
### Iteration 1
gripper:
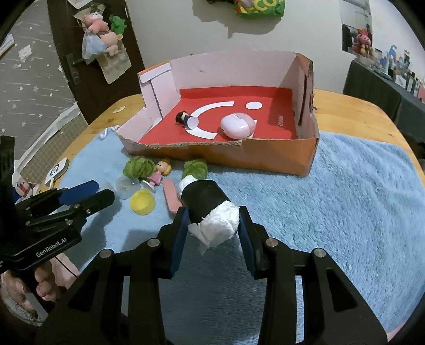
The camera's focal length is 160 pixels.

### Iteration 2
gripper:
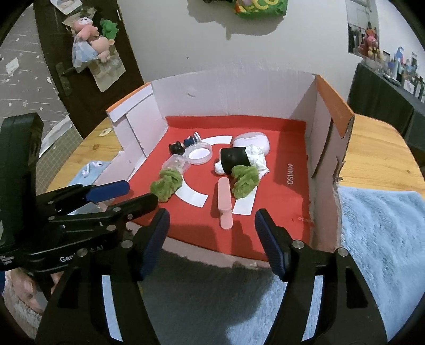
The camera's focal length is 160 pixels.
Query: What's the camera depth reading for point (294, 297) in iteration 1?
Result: 4.1 cm
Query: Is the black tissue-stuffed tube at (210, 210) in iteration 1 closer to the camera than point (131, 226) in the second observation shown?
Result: yes
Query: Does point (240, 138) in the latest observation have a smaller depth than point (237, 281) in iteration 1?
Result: no
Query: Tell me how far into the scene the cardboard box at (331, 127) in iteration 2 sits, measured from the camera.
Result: 12.8 cm
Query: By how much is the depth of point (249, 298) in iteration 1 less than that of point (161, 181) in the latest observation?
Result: 8.8 cm
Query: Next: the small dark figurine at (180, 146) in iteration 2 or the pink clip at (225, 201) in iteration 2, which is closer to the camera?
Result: the pink clip
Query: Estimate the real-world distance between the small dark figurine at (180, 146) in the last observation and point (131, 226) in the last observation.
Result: 13.9 cm
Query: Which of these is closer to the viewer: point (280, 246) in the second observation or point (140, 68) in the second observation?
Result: point (280, 246) in the second observation
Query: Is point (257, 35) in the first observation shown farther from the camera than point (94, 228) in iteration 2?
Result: yes
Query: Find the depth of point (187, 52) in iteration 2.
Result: 103.8 cm
